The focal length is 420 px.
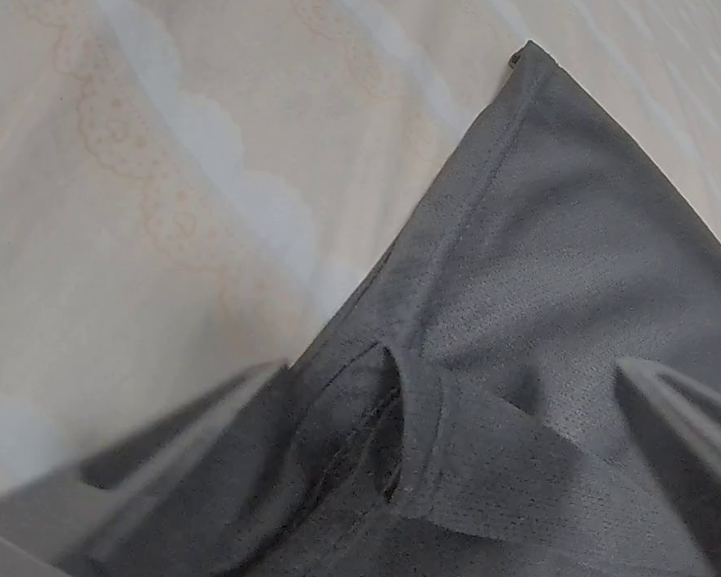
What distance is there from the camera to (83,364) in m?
0.087

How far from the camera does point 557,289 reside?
134mm

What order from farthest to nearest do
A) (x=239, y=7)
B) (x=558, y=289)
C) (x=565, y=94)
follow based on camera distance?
(x=565, y=94), (x=558, y=289), (x=239, y=7)

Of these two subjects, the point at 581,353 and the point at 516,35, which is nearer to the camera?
the point at 581,353

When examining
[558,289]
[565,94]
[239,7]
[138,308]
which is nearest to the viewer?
[138,308]

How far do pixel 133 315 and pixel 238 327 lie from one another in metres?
0.023

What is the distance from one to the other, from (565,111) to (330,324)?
5.18 inches

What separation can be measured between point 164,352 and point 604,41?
269 millimetres

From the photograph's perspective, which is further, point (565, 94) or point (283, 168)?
point (565, 94)

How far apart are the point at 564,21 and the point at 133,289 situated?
0.239 metres

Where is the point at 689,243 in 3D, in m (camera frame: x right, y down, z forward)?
(0.157, -0.013, 0.168)

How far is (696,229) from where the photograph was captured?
173mm

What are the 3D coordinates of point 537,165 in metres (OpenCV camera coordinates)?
(0.065, -0.044, 0.144)

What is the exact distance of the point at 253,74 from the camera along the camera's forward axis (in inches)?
4.49

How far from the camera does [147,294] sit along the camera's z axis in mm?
95

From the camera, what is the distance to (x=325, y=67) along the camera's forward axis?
4.86 inches

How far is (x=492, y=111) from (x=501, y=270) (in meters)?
0.063

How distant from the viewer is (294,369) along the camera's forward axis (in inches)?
4.20

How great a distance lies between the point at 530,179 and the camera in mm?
141

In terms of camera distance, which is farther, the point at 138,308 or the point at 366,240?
the point at 366,240

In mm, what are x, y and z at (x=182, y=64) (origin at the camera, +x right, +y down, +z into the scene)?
(-52, -58, 105)

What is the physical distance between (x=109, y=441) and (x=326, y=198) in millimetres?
78

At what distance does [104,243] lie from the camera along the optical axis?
9.3 cm
